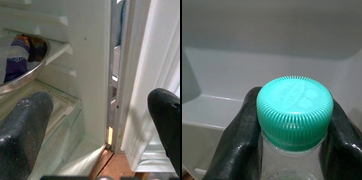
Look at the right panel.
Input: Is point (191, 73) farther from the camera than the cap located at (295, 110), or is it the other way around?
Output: point (191, 73)
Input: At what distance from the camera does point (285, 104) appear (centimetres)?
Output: 6.1cm
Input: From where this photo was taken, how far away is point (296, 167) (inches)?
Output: 2.7in
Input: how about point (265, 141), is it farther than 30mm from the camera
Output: yes
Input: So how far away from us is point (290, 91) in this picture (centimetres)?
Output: 6.6cm
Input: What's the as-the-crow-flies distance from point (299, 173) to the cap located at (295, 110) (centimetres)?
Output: 3.4cm
